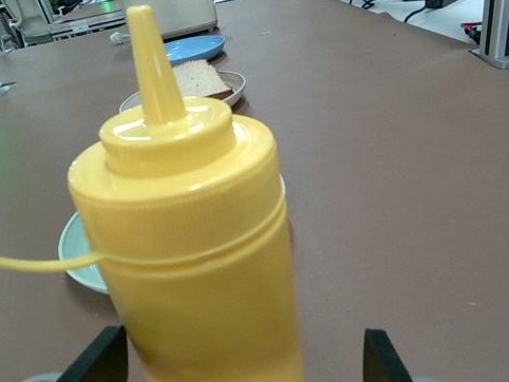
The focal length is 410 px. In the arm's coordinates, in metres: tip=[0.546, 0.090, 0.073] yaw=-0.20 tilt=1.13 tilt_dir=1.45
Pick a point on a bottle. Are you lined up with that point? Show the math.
Bottle: at (175, 192)
Spot straight below the gripper: (249, 338)
Gap right in the image ≈ 0.002 m
Gap up in the image ≈ -0.023 m (as if seen from straight overhead; perspective puts the point's pixel above the landing spot)
Image right, in the arm's axes = (cos(yaw), sin(yaw)) = (cos(-0.20), sin(-0.20)) = (0.980, -0.199)
Image up, in the arm's axes = (-sin(yaw), cos(yaw)) = (0.199, 0.980)
Move = gap right × image right + gap up × image up = 0.002 × (0.980, -0.199) + (-0.023) × (0.199, 0.980) = (-0.003, -0.023) m
Goal = tip + move = (0.546, 0.090) + (-0.003, -0.023) = (0.543, 0.067) m
Length of the move = √((-0.003)² + (-0.023)²) = 0.023 m
Lined up (within 0.02 m)? 0.023 ≥ 0.02, so no
